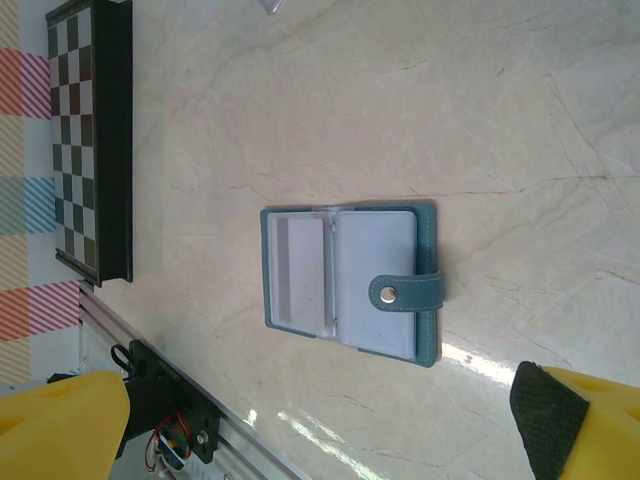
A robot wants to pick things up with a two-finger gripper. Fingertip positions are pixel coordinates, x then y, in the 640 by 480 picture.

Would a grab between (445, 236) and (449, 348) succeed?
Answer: No

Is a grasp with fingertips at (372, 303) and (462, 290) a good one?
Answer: Yes

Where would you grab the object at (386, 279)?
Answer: [[410, 254], [414, 324]]

